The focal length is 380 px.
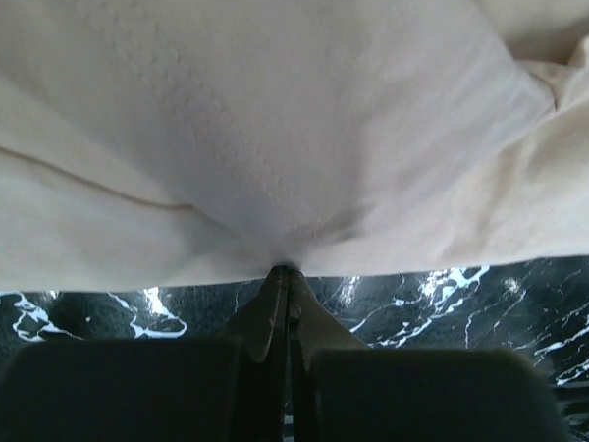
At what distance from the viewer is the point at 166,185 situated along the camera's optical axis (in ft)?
0.355

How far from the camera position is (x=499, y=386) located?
0.108 ft

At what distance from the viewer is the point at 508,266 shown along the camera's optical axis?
0.658 feet

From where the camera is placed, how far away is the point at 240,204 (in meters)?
0.115

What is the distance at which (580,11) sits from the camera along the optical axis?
4.40 inches

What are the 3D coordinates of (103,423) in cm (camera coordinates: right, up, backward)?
(-1.5, -1.6, -3.0)

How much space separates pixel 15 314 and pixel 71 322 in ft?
0.072

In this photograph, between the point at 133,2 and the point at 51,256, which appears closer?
the point at 133,2

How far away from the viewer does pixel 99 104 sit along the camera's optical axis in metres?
0.092

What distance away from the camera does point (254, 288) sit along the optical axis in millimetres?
177

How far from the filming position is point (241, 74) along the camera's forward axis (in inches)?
3.54

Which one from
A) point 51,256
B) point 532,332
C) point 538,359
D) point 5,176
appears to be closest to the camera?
point 5,176

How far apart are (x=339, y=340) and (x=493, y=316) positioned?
0.194m

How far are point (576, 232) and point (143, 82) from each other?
0.171 m

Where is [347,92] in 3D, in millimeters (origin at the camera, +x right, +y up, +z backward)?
(13, 32, -96)

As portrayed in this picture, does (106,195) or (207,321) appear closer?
(106,195)

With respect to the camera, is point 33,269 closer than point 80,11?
No

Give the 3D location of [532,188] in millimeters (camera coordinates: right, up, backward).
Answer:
(89, 12, -142)

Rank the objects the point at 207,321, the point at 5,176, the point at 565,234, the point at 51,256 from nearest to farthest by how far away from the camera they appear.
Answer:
the point at 5,176
the point at 51,256
the point at 565,234
the point at 207,321

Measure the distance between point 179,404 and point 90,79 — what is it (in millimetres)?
84

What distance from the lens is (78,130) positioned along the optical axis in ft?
0.315

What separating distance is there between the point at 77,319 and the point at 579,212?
219mm
